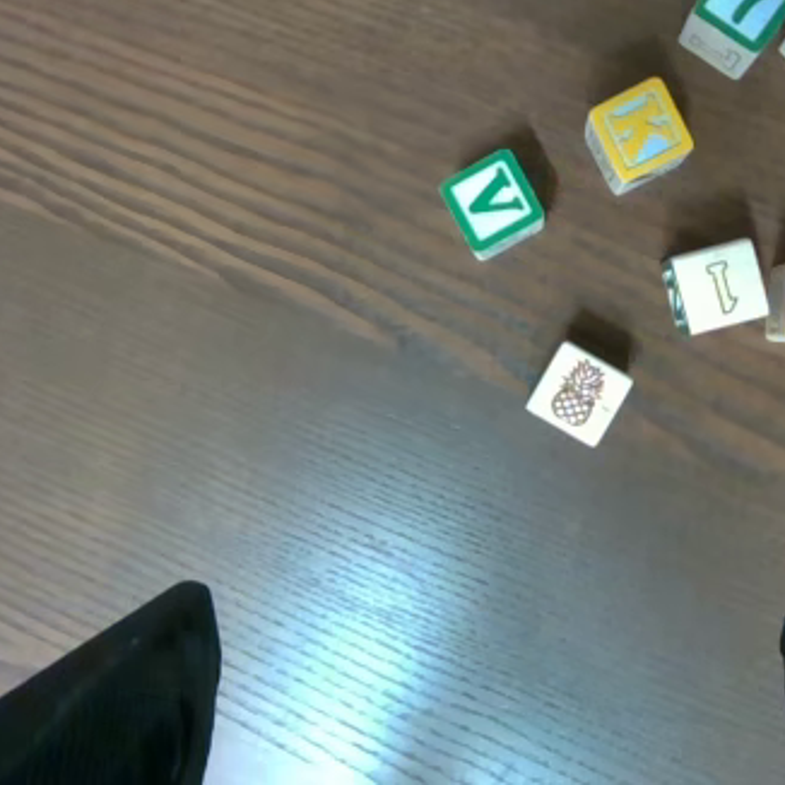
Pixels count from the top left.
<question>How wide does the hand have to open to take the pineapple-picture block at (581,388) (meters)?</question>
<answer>0.030 m wide.</answer>
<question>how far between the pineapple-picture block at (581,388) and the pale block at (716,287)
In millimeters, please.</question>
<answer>They're about 62 mm apart.</answer>
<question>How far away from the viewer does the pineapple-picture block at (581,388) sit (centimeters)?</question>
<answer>That's 29.1 cm.</answer>
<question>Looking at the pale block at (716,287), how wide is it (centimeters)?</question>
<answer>3.4 cm or so.</answer>
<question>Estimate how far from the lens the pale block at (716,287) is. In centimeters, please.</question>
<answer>About 28.8 cm from the camera.</answer>
